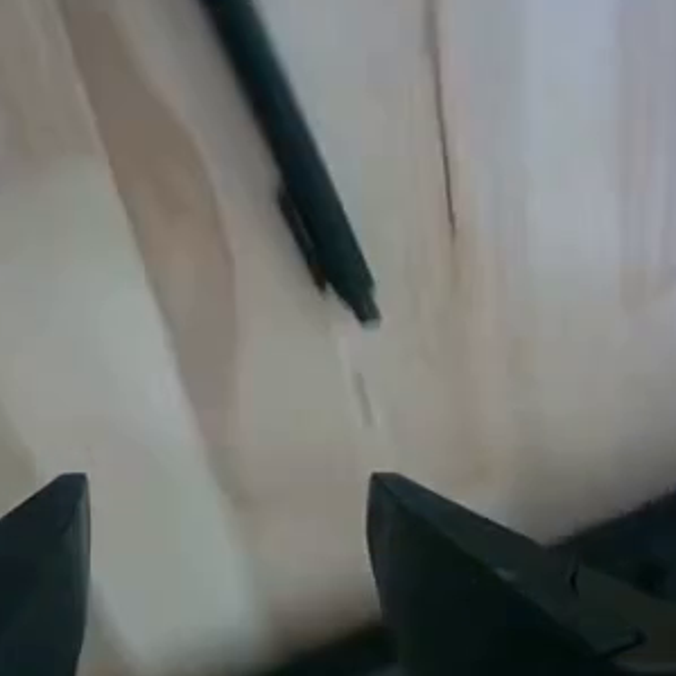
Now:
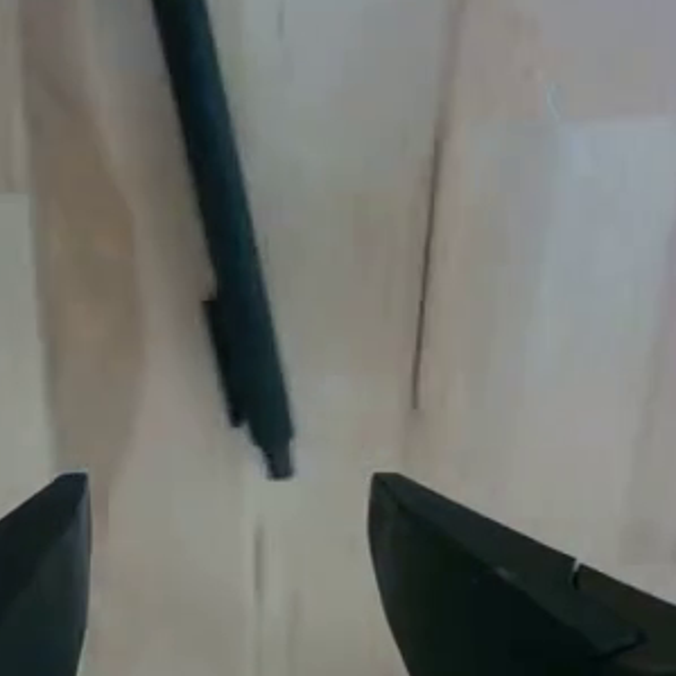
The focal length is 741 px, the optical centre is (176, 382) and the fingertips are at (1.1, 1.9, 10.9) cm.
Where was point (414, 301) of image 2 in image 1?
[437, 142]
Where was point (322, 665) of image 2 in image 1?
[432, 458]
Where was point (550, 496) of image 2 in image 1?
[565, 263]
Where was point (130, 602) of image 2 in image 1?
[262, 464]
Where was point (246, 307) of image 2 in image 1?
[314, 193]
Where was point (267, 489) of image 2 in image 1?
[357, 335]
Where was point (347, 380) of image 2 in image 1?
[400, 224]
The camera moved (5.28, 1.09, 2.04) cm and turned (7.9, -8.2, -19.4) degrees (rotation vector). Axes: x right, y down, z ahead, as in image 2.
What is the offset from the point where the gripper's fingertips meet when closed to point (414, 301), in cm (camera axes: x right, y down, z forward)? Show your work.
Same point in image 1: (437, 142)
Lens distortion: small
Corrected for the turn = (437, 142) rotated by (-7.9, 8.2, 19.4) degrees = (605, 358)
Parallax in x = 605 - 414 = 191 px
Pixels from centre = 605 - 176 = 429 px
Depth = (focal length * move right - pixels from centre * move ahead) / parallax = (741 * 5.28 - 429 * 2.04) / 191 = (3912.48 - 875.16) / 191 = 3037.32 / 191 = 15.9 cm
Right of the camera = (x - centre x) * depth / focal length = (414 - 176) * 15.9 / 741 = 5.1 cm
Down from the camera = (y - centre y) * depth / focal length = (301 - 382) * 15.9 / 741 = -1.7 cm
Offset = (right, down, depth) - fingertips = (5.1, -1.7, 15.9) - (1.1, 1.9, 10.9) = (4.0, -3.6, 5.0) cm
Would closing now pinch that exact spot? no
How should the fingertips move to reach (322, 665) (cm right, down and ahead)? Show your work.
Same point in image 1: (432, 458)
Lens distortion: small
Corrected for the turn = (432, 458) rotated by (-7.9, 8.2, 19.4) degrees = (504, 678)
Parallax in x = 504 - 322 = 182 px
Pixels from centre = 504 - 176 = 328 px
Depth = (focal length * move right - pixels from centre * move ahead) / parallax = (741 * 5.28 - 328 * 2.04) / 182 = (3912.48 - 669.12) / 182 = 3243.36 / 182 = 17.8 cm
Right of the camera = (x - centre x) * depth / focal length = (322 - 176) * 17.8 / 741 = 3.5 cm
Down from the camera = (y - centre y) * depth / focal length = (665 - 382) * 17.8 / 741 = 6.8 cm
Offset = (right, down, depth) - fingertips = (3.5, 6.8, 17.8) - (1.1, 1.9, 10.9) = (2.4, 4.9, 6.9) cm
Would closing now pinch that exact spot? no
